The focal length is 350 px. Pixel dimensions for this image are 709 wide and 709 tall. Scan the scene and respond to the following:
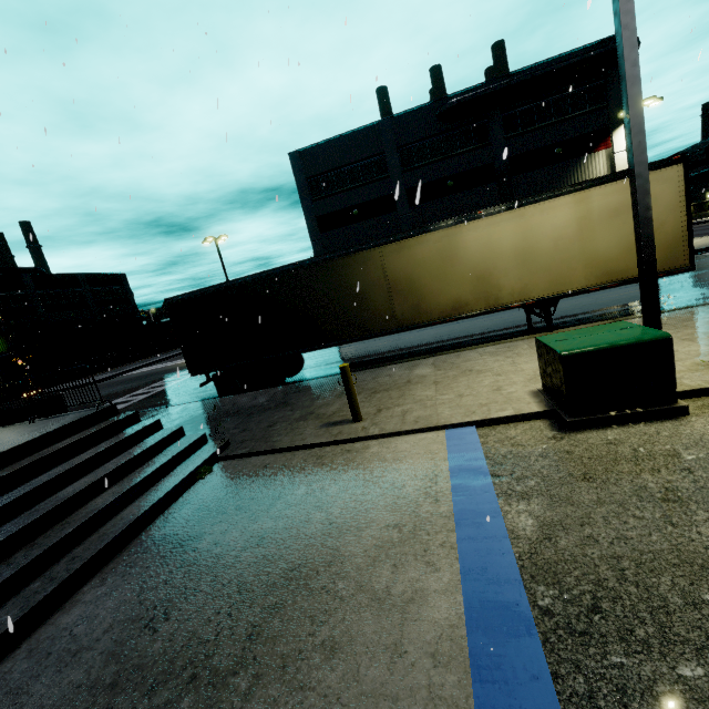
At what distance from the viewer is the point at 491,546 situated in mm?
3412

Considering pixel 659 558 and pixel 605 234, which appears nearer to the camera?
pixel 659 558

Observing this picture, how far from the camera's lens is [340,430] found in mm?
6922

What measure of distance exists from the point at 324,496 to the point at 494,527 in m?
2.30

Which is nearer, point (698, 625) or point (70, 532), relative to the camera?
point (698, 625)

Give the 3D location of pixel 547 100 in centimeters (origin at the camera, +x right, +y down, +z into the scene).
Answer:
(1426, -1876, 2616)

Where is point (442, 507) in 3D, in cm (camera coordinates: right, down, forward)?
(103, 179, 413)

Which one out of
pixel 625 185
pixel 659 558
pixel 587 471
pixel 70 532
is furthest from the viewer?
pixel 625 185

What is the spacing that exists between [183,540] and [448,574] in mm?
3554

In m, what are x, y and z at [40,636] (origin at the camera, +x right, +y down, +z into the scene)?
(-3.28, 2.95, 3.71)

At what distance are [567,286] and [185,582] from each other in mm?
10571

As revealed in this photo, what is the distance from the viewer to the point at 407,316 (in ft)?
35.2

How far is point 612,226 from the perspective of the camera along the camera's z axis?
30.1ft

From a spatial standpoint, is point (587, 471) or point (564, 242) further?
point (564, 242)

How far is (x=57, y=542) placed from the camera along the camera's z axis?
460 cm

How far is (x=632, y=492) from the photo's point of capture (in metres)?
3.71

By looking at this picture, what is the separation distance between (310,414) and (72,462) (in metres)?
4.44

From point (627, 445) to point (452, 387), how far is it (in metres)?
3.56

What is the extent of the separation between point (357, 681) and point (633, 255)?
11.0 m

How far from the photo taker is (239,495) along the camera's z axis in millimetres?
5582

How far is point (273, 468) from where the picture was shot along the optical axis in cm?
626

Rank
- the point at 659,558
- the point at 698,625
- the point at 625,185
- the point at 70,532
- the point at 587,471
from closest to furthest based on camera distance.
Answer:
the point at 698,625 < the point at 659,558 < the point at 587,471 < the point at 70,532 < the point at 625,185

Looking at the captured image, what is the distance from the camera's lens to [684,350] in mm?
6629
